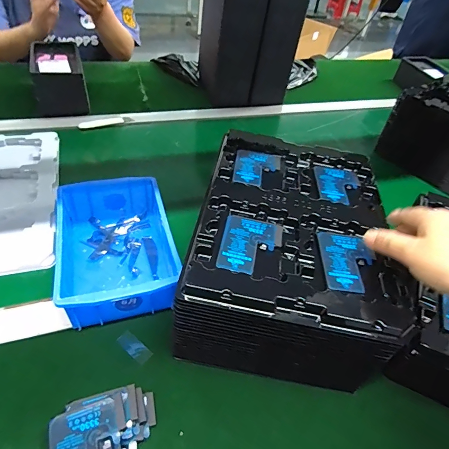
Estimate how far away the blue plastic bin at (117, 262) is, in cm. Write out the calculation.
Endpoints: (118, 178), (118, 320)
Actual size ≈ 18.1 cm
Size in pixels = 320 − 178 = 142 px
Focal length ≈ 340 px
Depth = focal length × actual size / size in pixels = 340 × 18.1 / 142 = 43.3 cm
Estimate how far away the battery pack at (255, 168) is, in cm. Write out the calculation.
Endpoints: (235, 161), (280, 169)
Actual size ≈ 6.0 cm
Size in pixels = √((280 − 235)² + (169 − 161)²) = 46 px
Depth = focal length × actual size / size in pixels = 340 × 6.0 / 46 = 44.3 cm
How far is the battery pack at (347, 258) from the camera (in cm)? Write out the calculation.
Endpoints: (345, 235), (345, 292)
Actual size ≈ 5.8 cm
Size in pixels = 292 − 235 = 57 px
Depth = focal length × actual size / size in pixels = 340 × 5.8 / 57 = 34.6 cm
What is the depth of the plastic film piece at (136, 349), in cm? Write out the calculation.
Endpoints: (121, 334), (147, 360)
Actual size ≈ 4.1 cm
Size in pixels = √((147 − 121)² + (360 − 334)²) = 37 px
Depth = focal length × actual size / size in pixels = 340 × 4.1 / 37 = 37.7 cm
